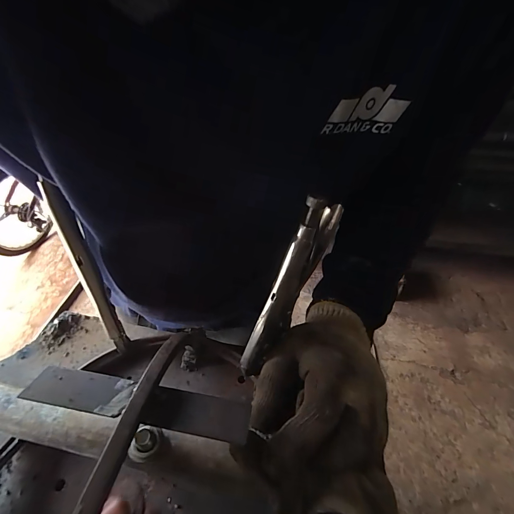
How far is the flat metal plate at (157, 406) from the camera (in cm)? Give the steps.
Endpoints: (32, 382), (248, 424)
True size ≈ 13.8 cm
Apparent size = √((248 - 32)² + (424 - 382)²) = 220 px
Focal length ≈ 300 px
Distance = focal length × true size / apparent size = 300 × 13.8 / 220 = 18.8 cm
